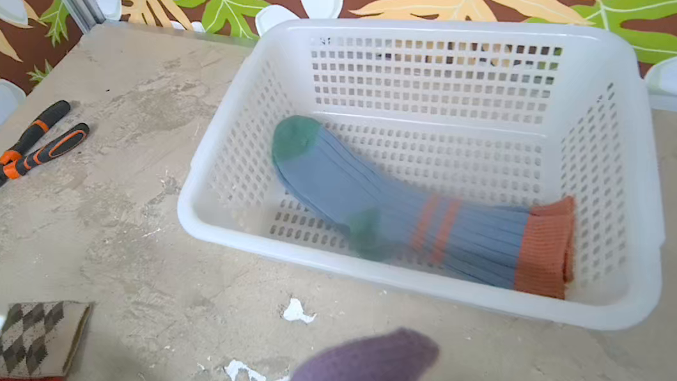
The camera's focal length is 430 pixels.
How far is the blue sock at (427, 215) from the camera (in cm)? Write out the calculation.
True span: about 28.3 cm
Edges: (274, 168), (570, 259)
Span in pixels = sqrt((570 - 274)^2 + (259 - 168)^2) = 310 px
Distance = focal length * true span / span in pixels = 430 * 28.3 / 310 = 39.3 cm
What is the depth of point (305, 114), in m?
0.530
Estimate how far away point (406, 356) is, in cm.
9.8
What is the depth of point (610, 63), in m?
0.366
